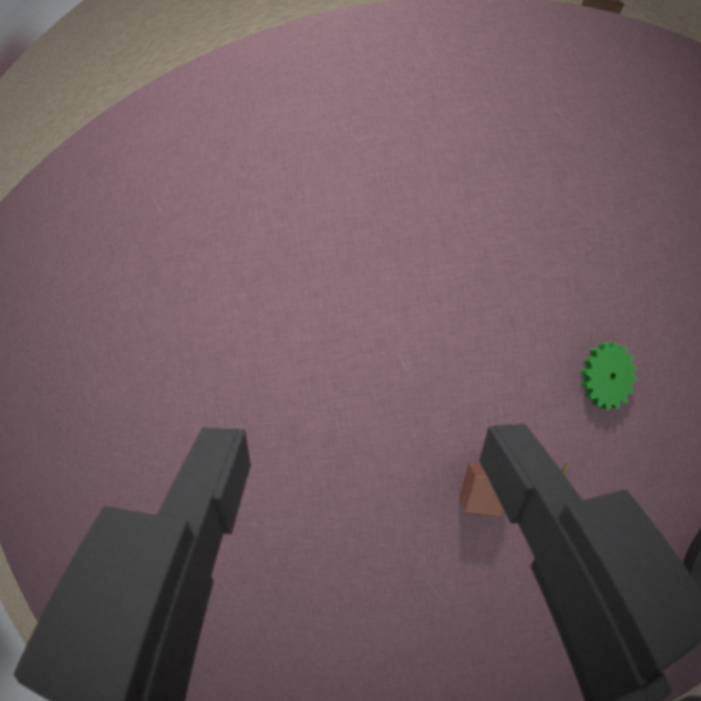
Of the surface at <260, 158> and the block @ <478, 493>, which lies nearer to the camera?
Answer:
block @ <478, 493>
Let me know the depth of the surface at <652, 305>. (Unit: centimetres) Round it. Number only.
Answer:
21
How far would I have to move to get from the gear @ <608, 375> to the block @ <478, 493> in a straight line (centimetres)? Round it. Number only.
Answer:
13
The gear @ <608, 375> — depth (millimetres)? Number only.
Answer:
205
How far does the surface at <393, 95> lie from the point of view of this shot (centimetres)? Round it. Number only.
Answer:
24
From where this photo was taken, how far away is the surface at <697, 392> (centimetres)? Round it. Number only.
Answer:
20
